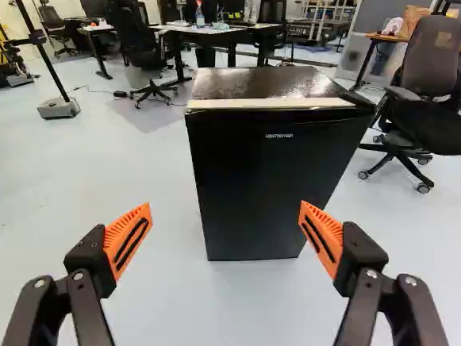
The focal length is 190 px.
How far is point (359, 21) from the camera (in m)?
2.667
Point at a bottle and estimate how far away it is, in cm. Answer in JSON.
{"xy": [200, 19], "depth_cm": 207.9}
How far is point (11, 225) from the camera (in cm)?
111.6
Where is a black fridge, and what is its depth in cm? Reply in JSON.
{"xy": [276, 132], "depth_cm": 48.3}
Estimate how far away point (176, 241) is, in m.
1.028
